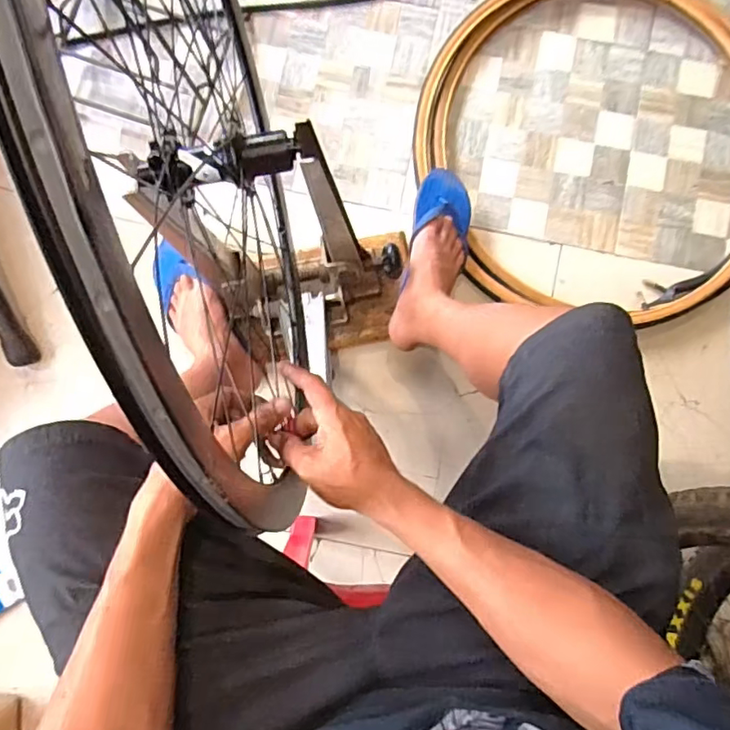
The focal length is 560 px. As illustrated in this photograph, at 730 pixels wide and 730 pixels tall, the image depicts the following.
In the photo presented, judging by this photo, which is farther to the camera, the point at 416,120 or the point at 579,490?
the point at 416,120

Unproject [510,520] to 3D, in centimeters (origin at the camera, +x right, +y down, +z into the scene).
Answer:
(12.5, 13.3, 46.9)

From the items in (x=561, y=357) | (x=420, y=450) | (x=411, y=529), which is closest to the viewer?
(x=411, y=529)

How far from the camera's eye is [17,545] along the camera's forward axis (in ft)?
1.56

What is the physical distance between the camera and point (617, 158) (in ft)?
3.38

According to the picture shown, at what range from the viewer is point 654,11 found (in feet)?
3.46

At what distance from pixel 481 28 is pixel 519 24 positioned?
7.5 centimetres

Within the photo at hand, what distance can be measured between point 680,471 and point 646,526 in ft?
2.04

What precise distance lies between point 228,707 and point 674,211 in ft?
3.47

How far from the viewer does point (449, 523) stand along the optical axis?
423 mm

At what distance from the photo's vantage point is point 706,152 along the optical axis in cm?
101.8

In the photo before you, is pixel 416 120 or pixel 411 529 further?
pixel 416 120

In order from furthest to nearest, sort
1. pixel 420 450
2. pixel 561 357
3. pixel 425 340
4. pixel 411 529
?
1. pixel 420 450
2. pixel 425 340
3. pixel 561 357
4. pixel 411 529

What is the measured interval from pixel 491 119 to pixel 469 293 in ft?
1.09

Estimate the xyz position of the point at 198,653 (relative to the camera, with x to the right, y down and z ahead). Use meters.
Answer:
(-0.131, 0.230, 0.446)

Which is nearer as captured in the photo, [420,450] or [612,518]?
[612,518]

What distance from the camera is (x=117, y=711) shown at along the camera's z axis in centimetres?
36.4

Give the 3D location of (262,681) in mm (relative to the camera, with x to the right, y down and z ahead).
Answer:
(-80, 249, 437)

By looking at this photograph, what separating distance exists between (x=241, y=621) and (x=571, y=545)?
0.28 meters

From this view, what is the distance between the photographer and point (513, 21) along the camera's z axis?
1.05m

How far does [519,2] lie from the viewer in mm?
1054

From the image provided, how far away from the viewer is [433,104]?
3.370 feet

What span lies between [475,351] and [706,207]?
0.68m
